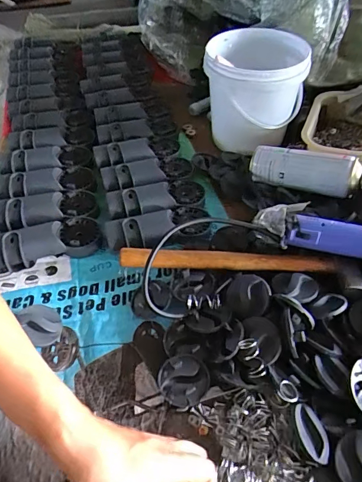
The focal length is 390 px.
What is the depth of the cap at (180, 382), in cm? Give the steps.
Opposite edges: (184, 354), (184, 409)
Physical span ≈ 6.2 cm
Span in pixels = 409 - 354 = 55 px
Distance from the camera = focal length * physical span / span in pixels = 390 * 6.2 / 55 = 44.0 cm
